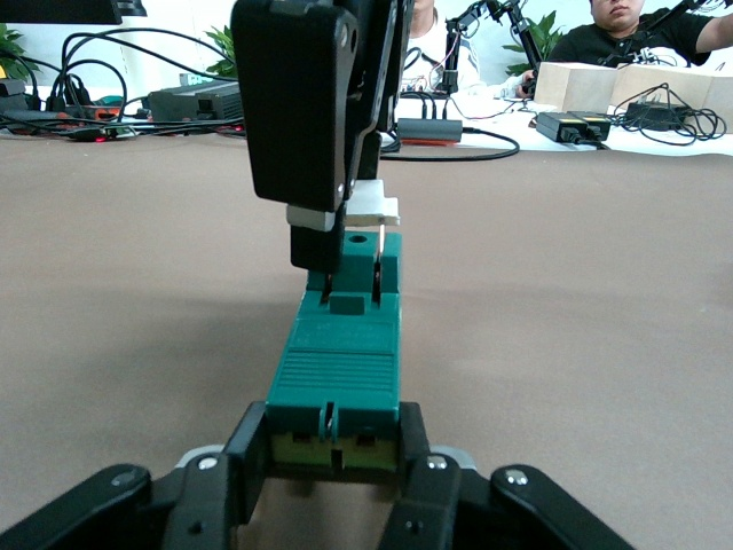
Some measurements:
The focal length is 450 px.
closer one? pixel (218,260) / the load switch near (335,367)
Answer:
the load switch near (335,367)
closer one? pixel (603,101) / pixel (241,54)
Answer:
pixel (241,54)
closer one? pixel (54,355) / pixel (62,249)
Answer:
pixel (54,355)
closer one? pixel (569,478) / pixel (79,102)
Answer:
pixel (569,478)
